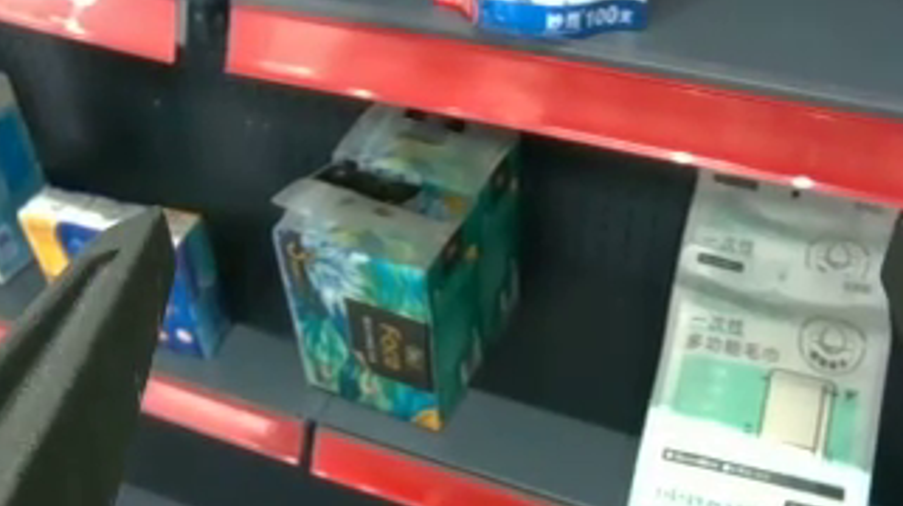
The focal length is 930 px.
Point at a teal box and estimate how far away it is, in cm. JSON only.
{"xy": [375, 271], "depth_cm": 66.0}
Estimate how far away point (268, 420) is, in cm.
77.0
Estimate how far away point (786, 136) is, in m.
0.443
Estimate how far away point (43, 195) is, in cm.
75.6
